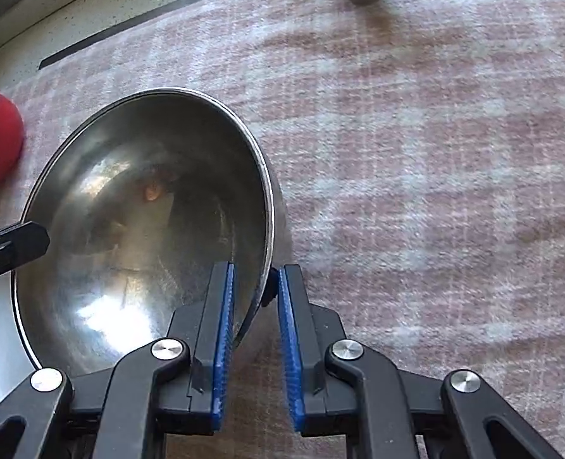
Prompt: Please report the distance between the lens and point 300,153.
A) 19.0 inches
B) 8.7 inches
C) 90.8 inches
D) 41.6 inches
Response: B

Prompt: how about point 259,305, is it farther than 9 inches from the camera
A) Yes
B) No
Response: B

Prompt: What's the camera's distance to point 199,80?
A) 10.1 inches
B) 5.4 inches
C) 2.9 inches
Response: A

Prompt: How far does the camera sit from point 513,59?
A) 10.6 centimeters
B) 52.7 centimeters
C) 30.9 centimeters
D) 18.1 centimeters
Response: D

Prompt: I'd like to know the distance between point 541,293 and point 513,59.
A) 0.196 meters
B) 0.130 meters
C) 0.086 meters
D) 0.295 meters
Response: B

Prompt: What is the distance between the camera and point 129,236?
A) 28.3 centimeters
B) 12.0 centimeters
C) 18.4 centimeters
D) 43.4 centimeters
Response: C

